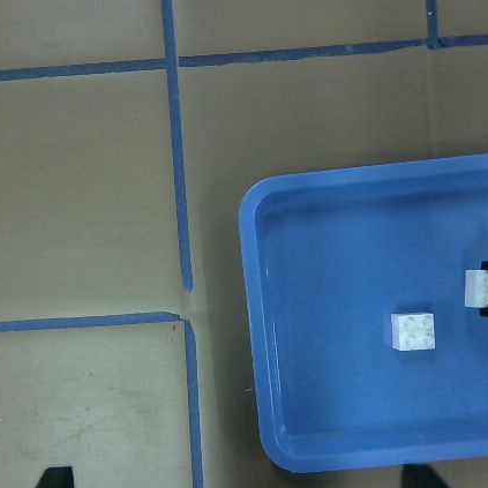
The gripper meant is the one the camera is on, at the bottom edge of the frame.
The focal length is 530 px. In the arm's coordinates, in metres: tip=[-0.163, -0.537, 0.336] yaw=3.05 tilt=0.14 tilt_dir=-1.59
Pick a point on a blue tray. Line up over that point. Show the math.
Blue tray: at (348, 248)
Spot straight below the gripper: (219, 349)
Gap right in the picture ≈ 0.124 m
Gap up in the picture ≈ 0.095 m
Picture right, in the arm's axes = (cos(yaw), sin(yaw)) = (cos(3.05), sin(3.05)) = (-0.996, 0.091)
Picture up, in the arm's axes = (-sin(yaw), cos(yaw)) = (-0.091, -0.996)
Move = gap right × picture right + gap up × picture up = 0.124 × (-0.996, 0.091) + 0.095 × (-0.091, -0.996) = (-0.132, -0.083) m
Target = tip + move = (-0.163, -0.537) + (-0.132, -0.083) = (-0.295, -0.620) m
Length of the move = √((-0.132)² + (-0.083)²) = 0.156 m
Lined up to begin with (within 0.02 m)? 0.156 ≥ 0.02, so no
